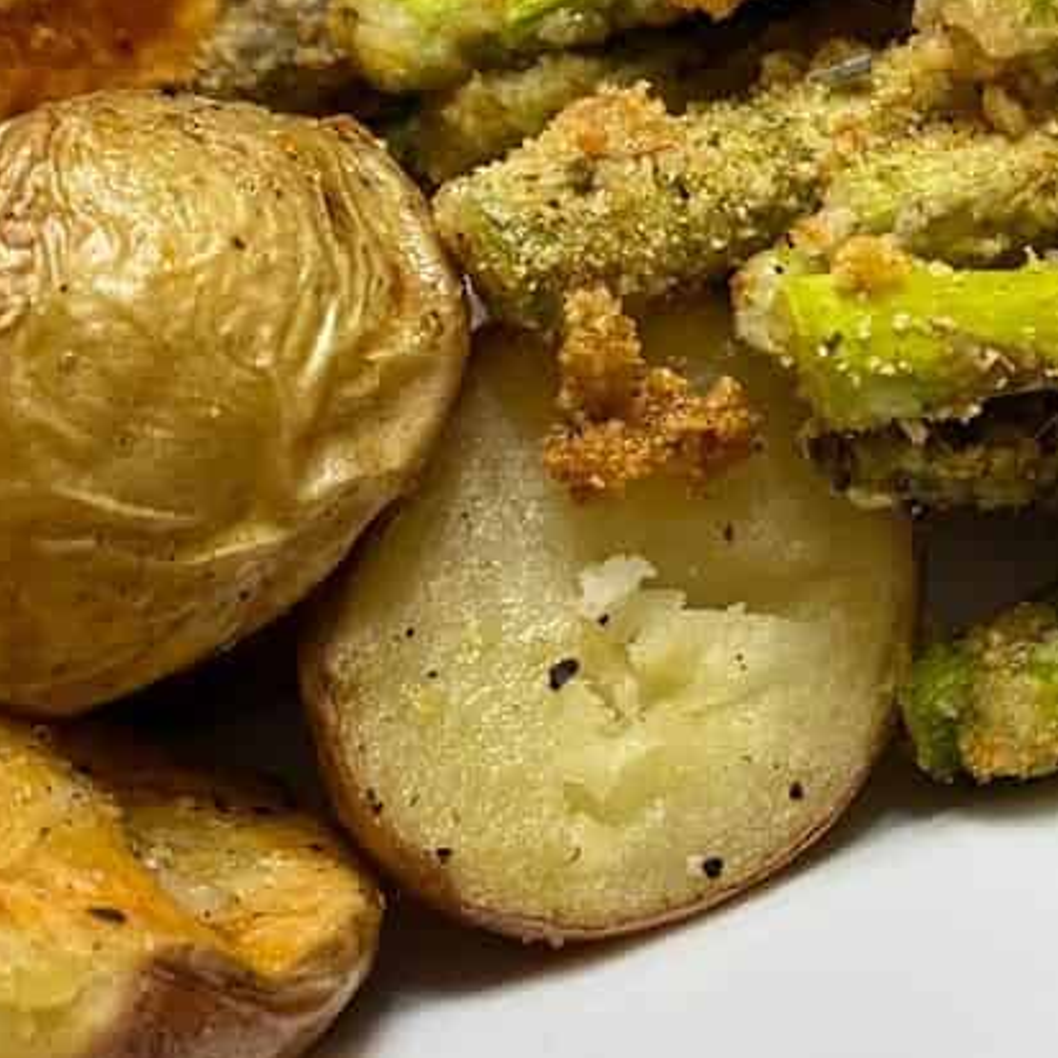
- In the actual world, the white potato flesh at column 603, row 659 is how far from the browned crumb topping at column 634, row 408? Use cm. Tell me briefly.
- That's roughly 2 cm.
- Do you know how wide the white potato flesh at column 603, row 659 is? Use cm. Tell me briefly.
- My estimate is 4 cm.
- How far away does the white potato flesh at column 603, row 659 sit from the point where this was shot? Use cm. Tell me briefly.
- The camera is 25 cm from the white potato flesh at column 603, row 659.
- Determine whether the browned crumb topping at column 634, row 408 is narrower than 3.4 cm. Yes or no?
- Yes
